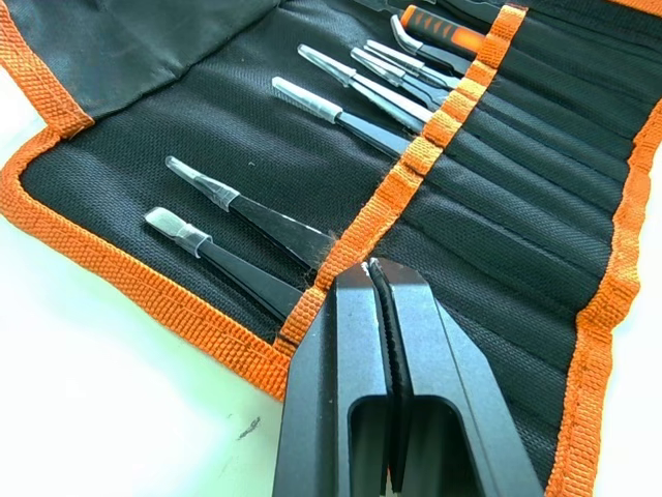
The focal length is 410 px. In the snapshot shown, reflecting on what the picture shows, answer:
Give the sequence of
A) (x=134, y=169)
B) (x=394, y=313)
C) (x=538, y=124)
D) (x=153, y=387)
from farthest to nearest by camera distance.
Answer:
(x=538, y=124) > (x=134, y=169) > (x=153, y=387) > (x=394, y=313)

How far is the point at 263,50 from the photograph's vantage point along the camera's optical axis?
0.15m

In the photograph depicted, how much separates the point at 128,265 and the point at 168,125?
0.05 meters

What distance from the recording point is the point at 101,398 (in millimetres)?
90

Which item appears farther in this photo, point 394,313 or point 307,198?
point 307,198

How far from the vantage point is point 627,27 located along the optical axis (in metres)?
0.16

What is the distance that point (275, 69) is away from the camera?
14.2 cm

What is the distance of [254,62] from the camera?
143 mm

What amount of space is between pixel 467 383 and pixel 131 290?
0.08m

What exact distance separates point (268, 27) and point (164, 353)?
0.12 meters

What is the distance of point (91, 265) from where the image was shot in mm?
100

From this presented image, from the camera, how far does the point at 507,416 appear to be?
0.06m

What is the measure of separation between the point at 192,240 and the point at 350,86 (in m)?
0.08

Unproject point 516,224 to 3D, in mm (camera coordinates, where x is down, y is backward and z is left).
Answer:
(-6, -116, -53)

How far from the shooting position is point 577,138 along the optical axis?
145 mm

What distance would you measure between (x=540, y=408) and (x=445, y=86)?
0.356 feet

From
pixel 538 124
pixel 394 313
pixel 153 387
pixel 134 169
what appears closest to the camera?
pixel 394 313

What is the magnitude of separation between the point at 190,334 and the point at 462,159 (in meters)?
0.10

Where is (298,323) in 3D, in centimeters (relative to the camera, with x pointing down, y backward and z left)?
(1.9, -9.9, 0.8)

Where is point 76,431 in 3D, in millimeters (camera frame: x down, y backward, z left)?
(40, -87, 55)

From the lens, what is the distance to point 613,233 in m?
0.12

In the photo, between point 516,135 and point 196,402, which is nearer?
point 196,402
